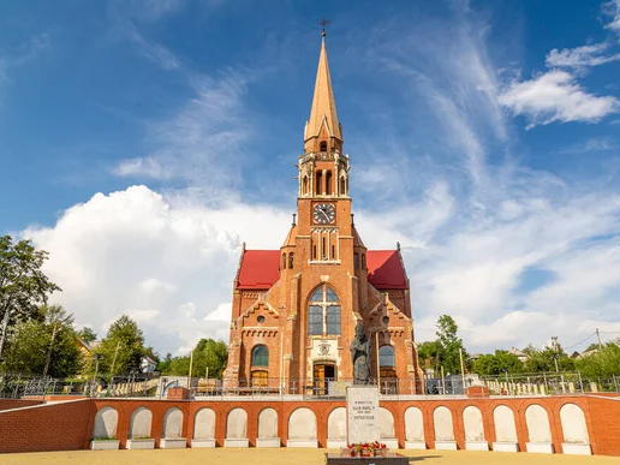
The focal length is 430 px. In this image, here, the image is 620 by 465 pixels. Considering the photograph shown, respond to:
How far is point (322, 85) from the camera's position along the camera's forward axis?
47.9m

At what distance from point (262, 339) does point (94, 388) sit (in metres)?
14.9

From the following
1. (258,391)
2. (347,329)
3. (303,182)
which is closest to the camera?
(258,391)

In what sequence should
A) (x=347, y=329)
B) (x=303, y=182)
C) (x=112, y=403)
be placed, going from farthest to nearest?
1. (x=303, y=182)
2. (x=347, y=329)
3. (x=112, y=403)

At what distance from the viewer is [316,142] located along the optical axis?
43868mm

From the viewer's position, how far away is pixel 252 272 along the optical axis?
45.3m

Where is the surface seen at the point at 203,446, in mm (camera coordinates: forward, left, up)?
(23894, 5885, -11881)

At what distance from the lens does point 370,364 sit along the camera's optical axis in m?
35.2

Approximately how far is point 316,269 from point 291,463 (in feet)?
70.1

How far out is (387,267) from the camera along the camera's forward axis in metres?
46.4

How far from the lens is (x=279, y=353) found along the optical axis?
35930 mm

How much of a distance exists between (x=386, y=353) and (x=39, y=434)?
25278mm

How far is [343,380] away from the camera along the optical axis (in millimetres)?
33363

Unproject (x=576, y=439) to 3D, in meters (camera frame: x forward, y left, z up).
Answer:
(22.45, -14.21, -11.03)

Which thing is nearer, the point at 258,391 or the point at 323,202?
the point at 258,391

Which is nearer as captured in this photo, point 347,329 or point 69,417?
point 69,417

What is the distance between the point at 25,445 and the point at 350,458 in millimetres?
13757

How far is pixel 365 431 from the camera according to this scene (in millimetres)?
18492

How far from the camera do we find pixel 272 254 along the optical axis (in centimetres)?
4829

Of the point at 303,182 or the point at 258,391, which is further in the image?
the point at 303,182

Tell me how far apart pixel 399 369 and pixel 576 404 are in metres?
14.6

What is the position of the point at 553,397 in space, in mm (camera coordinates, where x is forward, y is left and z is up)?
(23441, -13553, -9172)

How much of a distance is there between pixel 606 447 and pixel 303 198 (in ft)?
92.5
